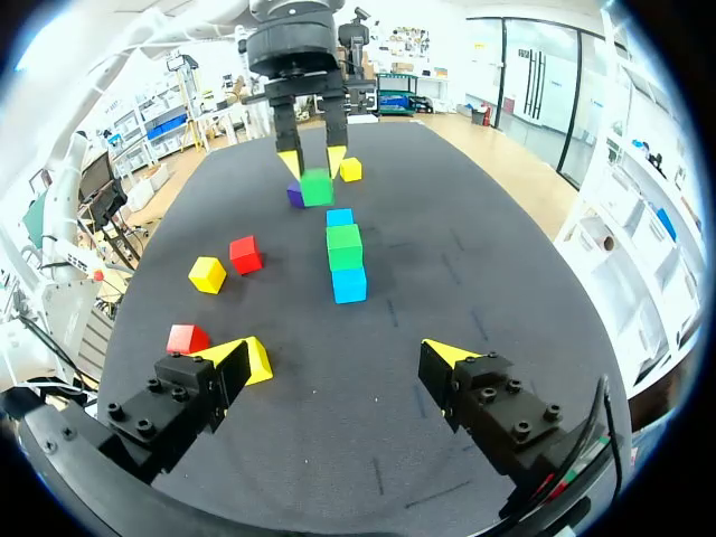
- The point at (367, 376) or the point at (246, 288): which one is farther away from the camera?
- The point at (246, 288).
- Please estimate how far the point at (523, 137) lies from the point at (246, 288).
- 4.524 m.
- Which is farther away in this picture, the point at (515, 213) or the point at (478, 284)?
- The point at (515, 213).
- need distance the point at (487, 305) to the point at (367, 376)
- 0.146 m.
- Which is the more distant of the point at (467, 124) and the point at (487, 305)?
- The point at (467, 124).
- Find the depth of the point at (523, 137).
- 2.704 m.
